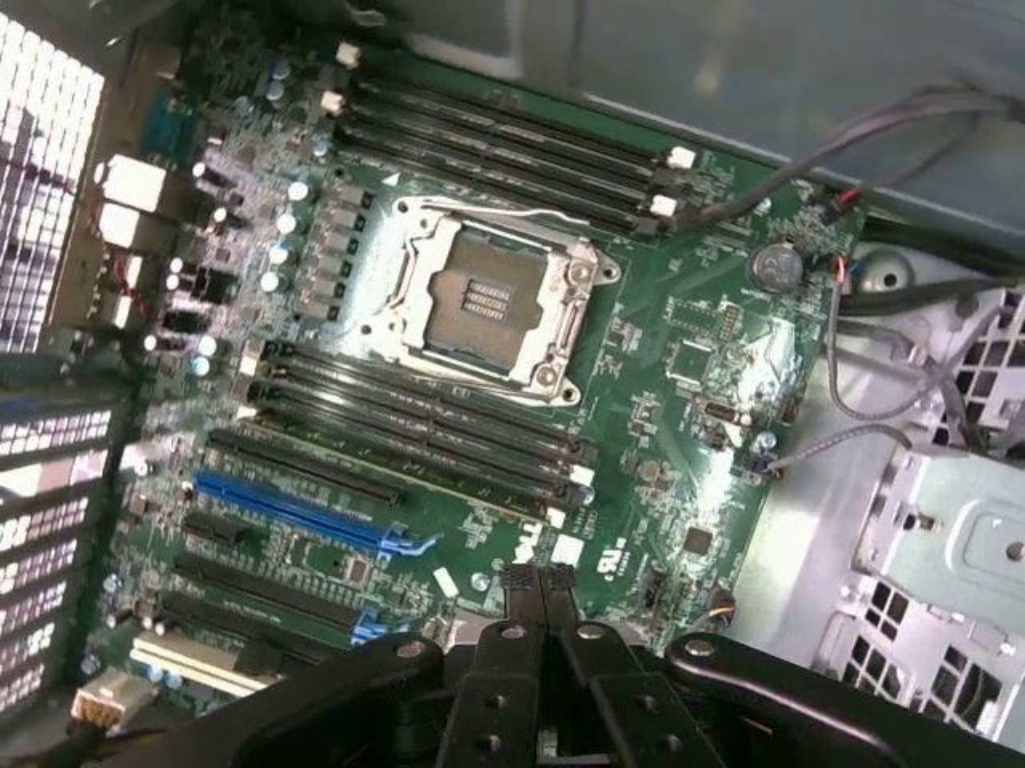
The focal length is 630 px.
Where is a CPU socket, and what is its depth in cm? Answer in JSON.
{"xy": [486, 311], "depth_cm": 27.7}
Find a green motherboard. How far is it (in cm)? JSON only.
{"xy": [340, 484], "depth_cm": 27.8}
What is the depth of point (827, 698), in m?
0.087
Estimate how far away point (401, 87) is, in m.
0.273
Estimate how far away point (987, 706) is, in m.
0.210
